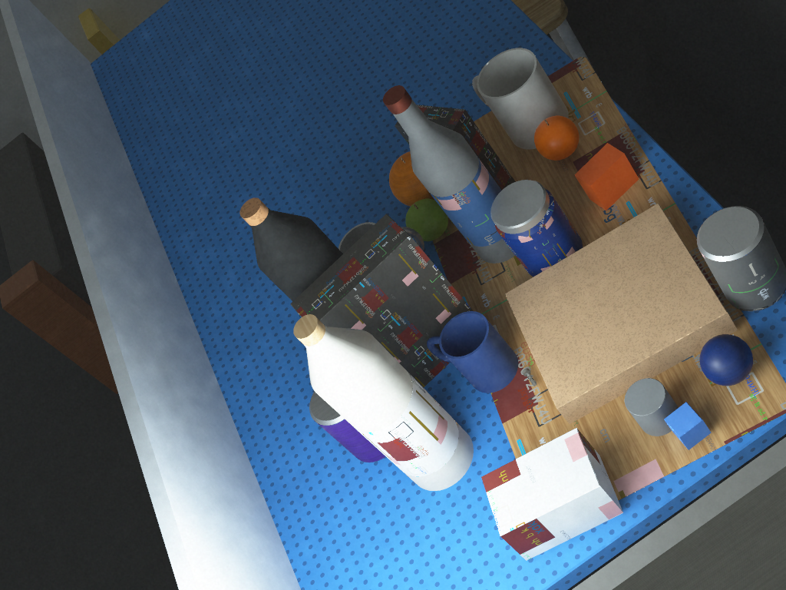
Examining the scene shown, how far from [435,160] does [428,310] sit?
18.5 cm

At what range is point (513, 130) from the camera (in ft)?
5.576

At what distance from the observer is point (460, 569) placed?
1403mm

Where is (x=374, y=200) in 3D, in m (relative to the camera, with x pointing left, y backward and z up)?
(0.027, -1.831, 0.141)

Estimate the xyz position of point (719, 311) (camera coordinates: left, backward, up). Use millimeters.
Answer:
(-366, -1371, -18)

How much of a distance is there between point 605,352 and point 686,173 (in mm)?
291

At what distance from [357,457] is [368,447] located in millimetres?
37

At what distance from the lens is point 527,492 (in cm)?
133.0

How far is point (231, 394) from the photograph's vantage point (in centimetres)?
175.5

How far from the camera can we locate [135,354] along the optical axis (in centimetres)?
153.9

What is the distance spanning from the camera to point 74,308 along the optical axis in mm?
3144

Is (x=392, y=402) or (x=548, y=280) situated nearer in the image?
(x=392, y=402)

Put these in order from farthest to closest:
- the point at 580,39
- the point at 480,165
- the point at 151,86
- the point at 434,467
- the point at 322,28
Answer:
the point at 580,39 > the point at 151,86 > the point at 322,28 > the point at 480,165 > the point at 434,467

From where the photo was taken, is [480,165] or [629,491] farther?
[480,165]

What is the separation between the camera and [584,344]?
1440 millimetres

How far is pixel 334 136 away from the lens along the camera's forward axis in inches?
77.46

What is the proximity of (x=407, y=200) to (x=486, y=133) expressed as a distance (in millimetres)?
165
